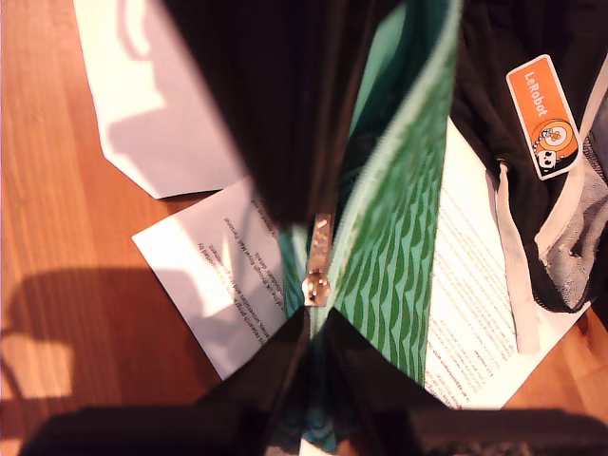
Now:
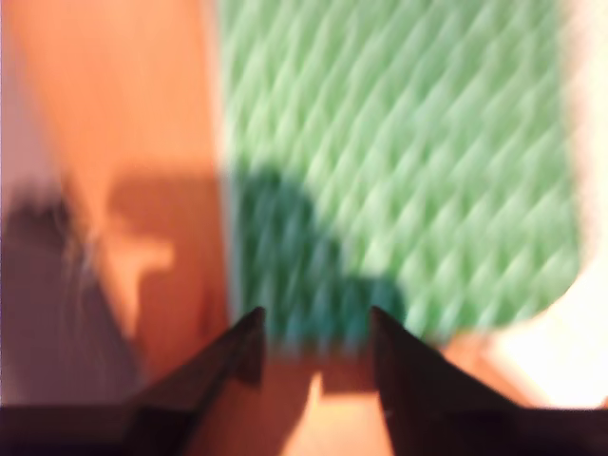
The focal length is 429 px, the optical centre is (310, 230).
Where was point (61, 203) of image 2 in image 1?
out of view
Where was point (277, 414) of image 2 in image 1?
out of view
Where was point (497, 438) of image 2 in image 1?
on the gripper
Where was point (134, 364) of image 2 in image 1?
out of view
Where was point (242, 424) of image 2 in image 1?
on the gripper
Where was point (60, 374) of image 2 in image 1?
out of view
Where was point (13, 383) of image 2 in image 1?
out of view
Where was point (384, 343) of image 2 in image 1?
on the gripper
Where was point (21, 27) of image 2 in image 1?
out of view
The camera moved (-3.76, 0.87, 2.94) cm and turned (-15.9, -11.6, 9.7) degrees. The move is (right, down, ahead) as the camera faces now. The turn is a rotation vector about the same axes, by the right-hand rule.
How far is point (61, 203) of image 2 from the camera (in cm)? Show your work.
Match in image 1: out of view, so can't triangulate
Estimated depth ≈ 19.9 cm
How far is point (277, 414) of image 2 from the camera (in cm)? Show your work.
Match in image 1: out of view, so can't triangulate
Estimated depth ≈ 20.1 cm
